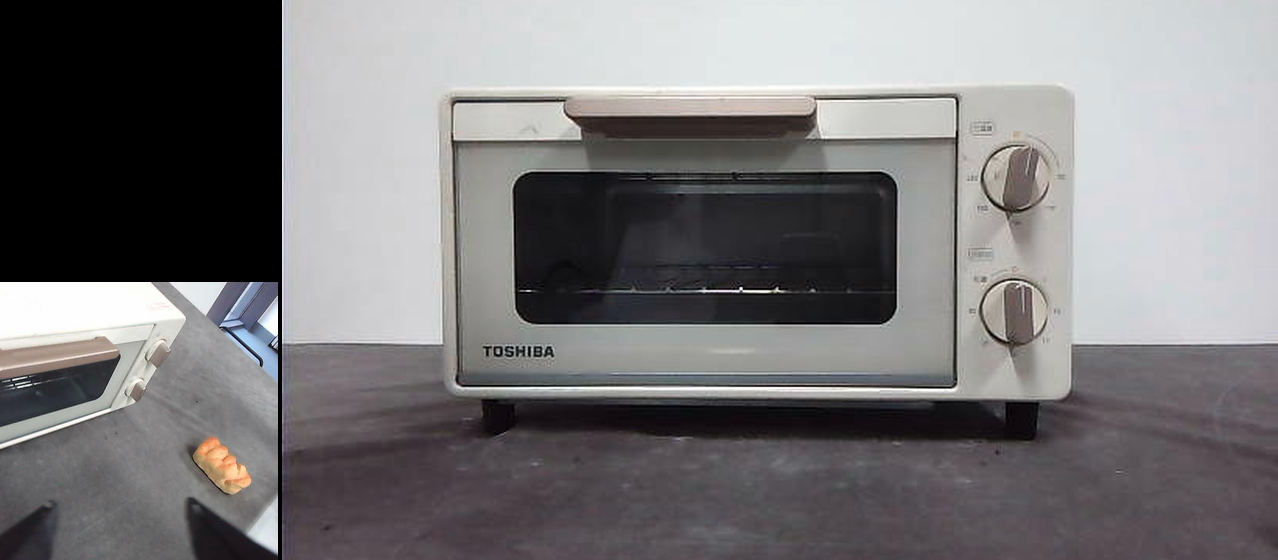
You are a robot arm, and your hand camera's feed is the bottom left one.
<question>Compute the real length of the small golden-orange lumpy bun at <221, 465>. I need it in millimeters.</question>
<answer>approximately 105mm</answer>
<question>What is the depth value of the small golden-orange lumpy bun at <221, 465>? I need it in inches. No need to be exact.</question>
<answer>approximately 20in</answer>
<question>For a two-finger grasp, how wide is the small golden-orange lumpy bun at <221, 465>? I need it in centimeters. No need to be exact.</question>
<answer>approximately 6cm</answer>
